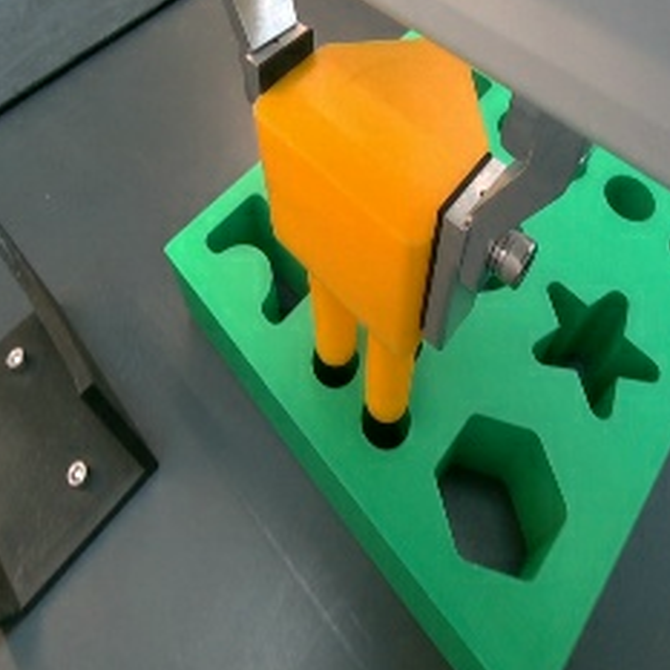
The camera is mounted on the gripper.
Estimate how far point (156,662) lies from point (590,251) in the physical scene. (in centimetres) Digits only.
26
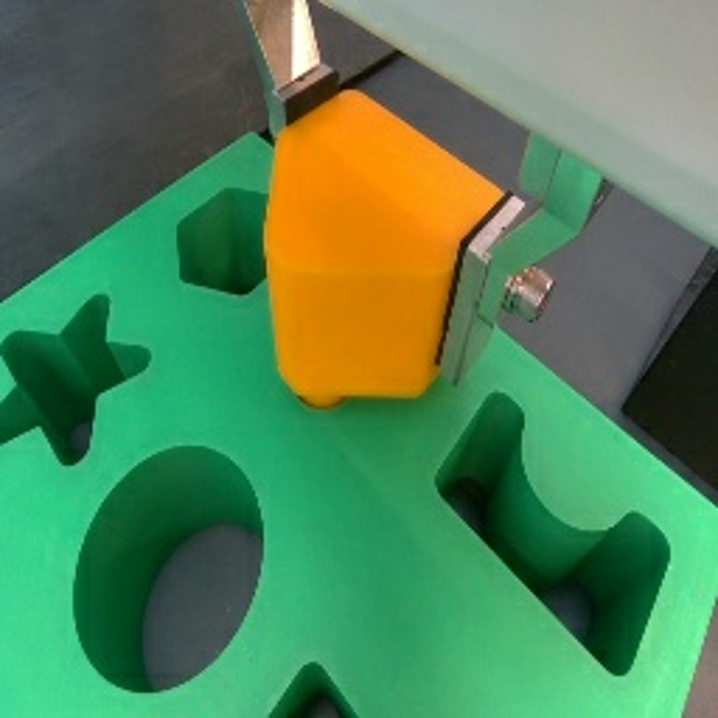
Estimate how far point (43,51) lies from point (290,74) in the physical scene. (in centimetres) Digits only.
19
